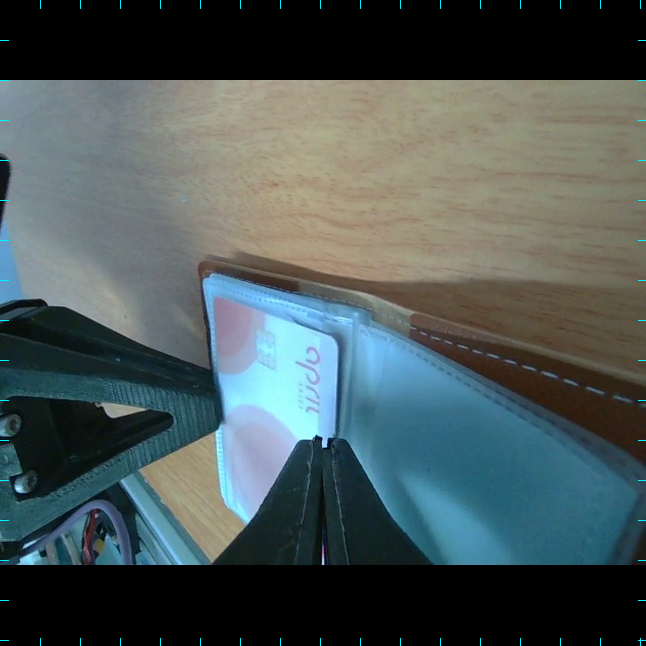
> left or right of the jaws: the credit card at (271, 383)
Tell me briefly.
Easy: left.
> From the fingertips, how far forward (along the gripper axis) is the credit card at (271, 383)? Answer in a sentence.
That'd be 2.3 centimetres.
